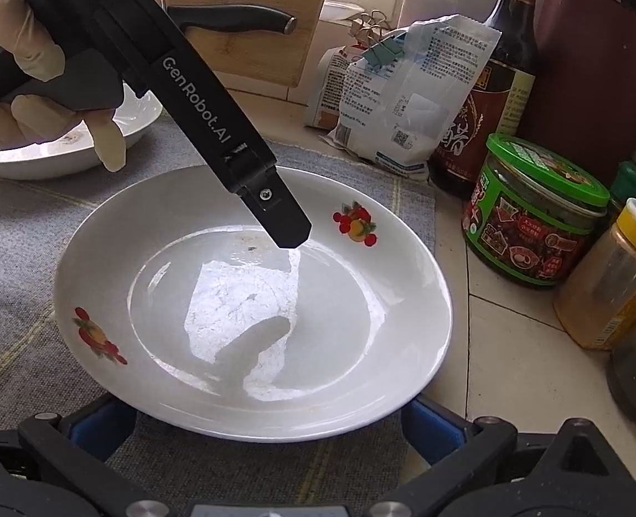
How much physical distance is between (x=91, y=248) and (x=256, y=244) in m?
0.094

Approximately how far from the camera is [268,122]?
0.412 m

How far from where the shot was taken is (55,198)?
0.244 meters

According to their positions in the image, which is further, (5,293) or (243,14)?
(243,14)

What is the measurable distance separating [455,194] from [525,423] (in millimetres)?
231

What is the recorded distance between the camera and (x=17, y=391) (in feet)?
0.448

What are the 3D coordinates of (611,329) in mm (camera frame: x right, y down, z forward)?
(206, 43, 230)

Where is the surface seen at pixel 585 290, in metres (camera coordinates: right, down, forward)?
(0.187, 0.018, 0.244)

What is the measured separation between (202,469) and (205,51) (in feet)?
1.213

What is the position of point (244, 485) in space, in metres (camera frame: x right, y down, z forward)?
(-0.026, 0.084, 0.135)

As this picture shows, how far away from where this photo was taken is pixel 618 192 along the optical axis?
0.248 metres

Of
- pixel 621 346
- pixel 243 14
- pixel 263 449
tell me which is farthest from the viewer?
pixel 243 14

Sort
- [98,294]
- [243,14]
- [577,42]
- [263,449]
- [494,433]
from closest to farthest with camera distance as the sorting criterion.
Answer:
[494,433] < [263,449] < [98,294] < [577,42] < [243,14]

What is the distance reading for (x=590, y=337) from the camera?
23.9 centimetres

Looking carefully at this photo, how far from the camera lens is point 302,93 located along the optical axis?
460mm

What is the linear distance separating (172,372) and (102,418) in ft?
0.206

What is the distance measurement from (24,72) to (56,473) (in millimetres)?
153

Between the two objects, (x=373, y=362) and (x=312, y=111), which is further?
(x=312, y=111)

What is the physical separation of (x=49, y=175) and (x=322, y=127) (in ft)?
0.876

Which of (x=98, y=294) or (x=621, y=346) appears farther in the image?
(x=621, y=346)

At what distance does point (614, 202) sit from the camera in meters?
0.249

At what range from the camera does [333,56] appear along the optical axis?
382 millimetres

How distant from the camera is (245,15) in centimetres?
32.8
